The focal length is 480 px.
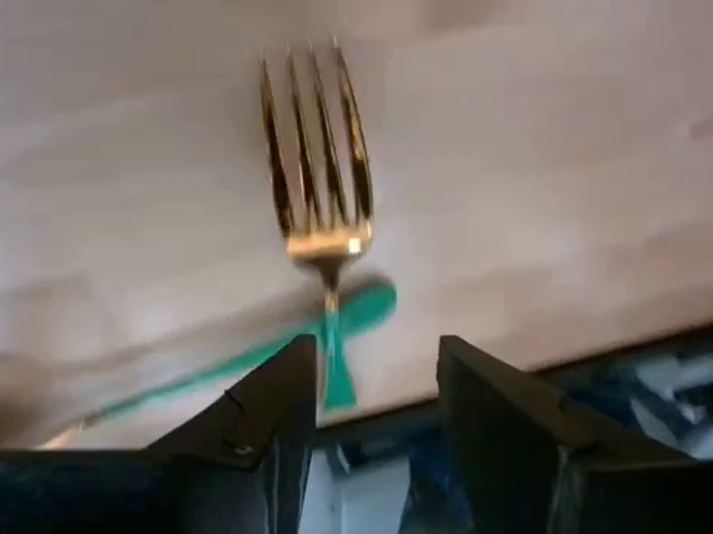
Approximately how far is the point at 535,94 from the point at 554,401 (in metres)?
0.098

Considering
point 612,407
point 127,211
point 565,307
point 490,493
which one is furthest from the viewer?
point 612,407

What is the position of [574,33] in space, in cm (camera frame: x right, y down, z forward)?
(5.6, -6.0, 12.8)

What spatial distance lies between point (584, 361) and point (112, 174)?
254 mm

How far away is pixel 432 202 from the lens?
15.9 centimetres

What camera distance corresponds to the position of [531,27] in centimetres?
12.3

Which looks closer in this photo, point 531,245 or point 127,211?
point 127,211

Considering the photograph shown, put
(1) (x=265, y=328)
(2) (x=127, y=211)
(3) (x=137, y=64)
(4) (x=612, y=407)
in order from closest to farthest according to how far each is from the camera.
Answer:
(3) (x=137, y=64) < (2) (x=127, y=211) < (1) (x=265, y=328) < (4) (x=612, y=407)

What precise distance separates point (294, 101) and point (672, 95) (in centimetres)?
11.9

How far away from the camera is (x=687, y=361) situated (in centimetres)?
27.4

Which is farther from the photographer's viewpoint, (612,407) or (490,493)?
(612,407)

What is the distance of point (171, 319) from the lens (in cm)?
16.3

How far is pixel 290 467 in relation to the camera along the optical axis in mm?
72

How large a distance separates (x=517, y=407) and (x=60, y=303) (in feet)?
0.448

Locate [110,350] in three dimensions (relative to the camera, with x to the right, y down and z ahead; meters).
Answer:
(-0.089, 0.030, 0.166)

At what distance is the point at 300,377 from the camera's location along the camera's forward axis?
79mm

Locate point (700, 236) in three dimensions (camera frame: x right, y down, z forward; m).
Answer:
(0.148, -0.013, 0.219)

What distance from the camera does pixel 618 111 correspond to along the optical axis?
6.05 inches

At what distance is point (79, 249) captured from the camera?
5.13 inches

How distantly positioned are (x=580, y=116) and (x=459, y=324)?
105mm

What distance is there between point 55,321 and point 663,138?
20.9 centimetres

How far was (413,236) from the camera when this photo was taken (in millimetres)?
169

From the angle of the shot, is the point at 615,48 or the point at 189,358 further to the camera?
the point at 189,358
